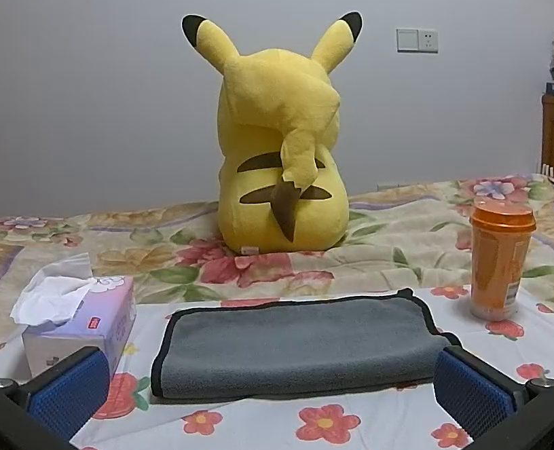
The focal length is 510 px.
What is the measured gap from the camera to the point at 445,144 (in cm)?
190.9

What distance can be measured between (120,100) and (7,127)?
466mm

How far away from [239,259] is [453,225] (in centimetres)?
45.2

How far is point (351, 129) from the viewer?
6.094 ft

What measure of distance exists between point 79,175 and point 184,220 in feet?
3.099

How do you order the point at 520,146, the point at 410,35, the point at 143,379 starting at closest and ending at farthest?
the point at 143,379 → the point at 410,35 → the point at 520,146

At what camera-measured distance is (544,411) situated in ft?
0.255

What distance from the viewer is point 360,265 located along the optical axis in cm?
78.4

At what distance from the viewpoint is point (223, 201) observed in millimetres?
886

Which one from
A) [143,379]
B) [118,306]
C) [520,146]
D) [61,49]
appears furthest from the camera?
[520,146]

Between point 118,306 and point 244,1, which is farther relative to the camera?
point 244,1

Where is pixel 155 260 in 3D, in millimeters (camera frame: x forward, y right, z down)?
(858, -210, 62)

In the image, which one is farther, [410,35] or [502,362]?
[410,35]

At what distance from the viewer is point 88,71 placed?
1683 millimetres

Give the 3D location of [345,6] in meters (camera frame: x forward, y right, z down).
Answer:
(1.725, 0.250, -0.803)

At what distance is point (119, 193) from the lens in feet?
5.976

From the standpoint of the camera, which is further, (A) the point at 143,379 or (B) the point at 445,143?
(B) the point at 445,143

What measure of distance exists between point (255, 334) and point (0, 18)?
67.11 inches

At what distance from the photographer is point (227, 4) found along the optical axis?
5.511 feet

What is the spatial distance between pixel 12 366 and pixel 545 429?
1.754ft

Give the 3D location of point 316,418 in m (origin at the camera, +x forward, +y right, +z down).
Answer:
(0.408, 0.033, 0.164)

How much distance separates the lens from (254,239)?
0.840 metres

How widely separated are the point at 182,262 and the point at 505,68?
5.322 feet
